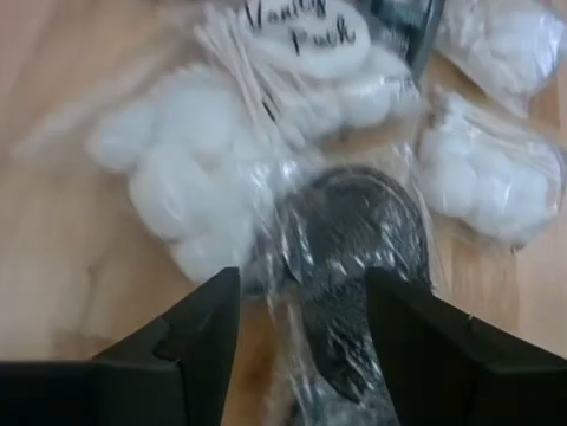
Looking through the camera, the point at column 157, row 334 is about 0.065 m away.
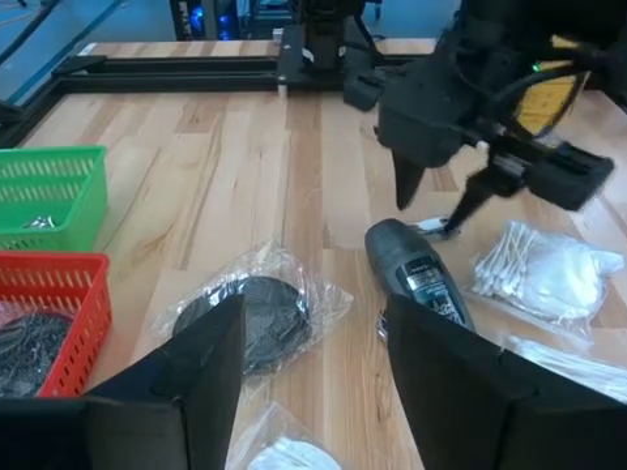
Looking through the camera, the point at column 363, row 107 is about 0.326 m away.
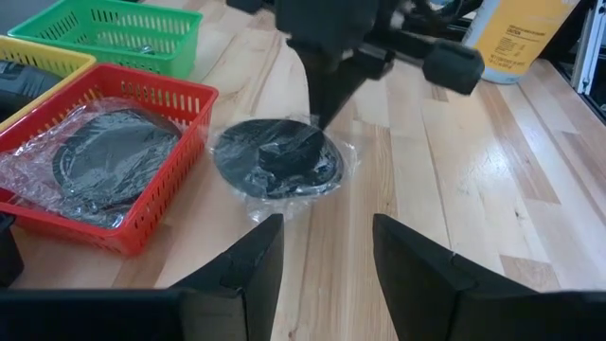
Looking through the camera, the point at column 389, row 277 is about 0.089 m away.
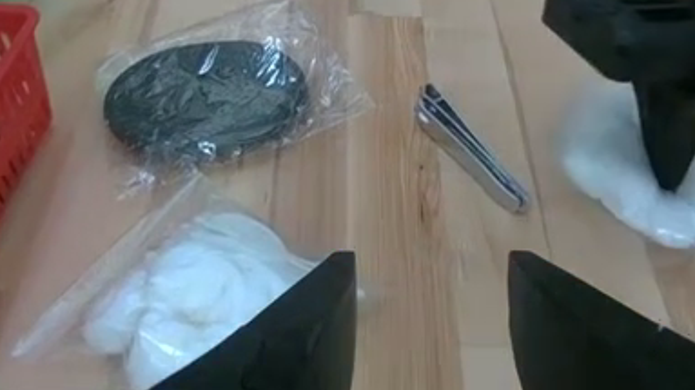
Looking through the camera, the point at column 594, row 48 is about 0.188 m away.
